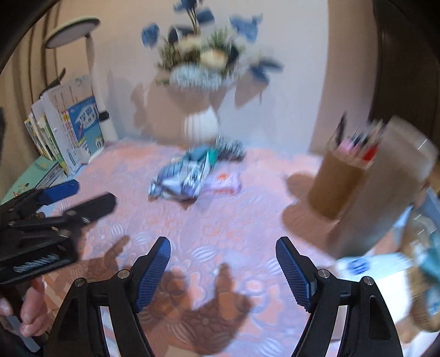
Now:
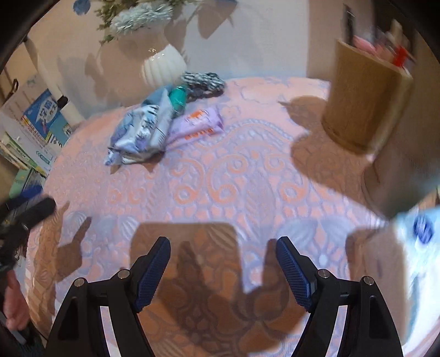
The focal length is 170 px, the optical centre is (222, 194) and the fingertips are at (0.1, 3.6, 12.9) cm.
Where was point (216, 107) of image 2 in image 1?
[237, 173]
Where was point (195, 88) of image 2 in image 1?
[223, 152]
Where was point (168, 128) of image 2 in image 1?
[204, 182]
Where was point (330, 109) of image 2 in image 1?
[315, 188]
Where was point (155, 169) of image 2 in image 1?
[188, 209]
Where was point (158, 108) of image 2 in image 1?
[203, 168]
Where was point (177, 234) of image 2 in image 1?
[202, 255]
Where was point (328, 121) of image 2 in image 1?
[312, 196]
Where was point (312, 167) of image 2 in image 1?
[295, 226]
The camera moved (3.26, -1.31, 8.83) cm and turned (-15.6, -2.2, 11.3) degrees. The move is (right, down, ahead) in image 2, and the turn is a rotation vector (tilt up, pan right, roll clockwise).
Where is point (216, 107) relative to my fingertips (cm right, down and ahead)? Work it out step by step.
Same point in image 1: (237, 173)
Lens distortion: too large to triangulate
Depth ≈ 22.8 cm
Right of the camera ≈ -0.8 cm
Down from the camera ≈ -12.9 cm
From the fingertips = (right, down, depth) - fingertips = (-0.8, -12.9, 22.8) - (0.1, 3.6, 12.9) = (-0.9, -16.5, 9.9) cm
Between the fingers? no
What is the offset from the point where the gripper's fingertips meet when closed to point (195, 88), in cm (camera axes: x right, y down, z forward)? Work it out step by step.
Same point in image 1: (223, 152)
Lens distortion: too large to triangulate
Depth ≈ 22.7 cm
Right of the camera ≈ -4.2 cm
Down from the camera ≈ -16.7 cm
From the fingertips = (right, down, depth) - fingertips = (-4.2, -16.7, 22.7) - (0.1, 3.6, 12.9) = (-4.3, -20.3, 9.8) cm
Between the fingers? no
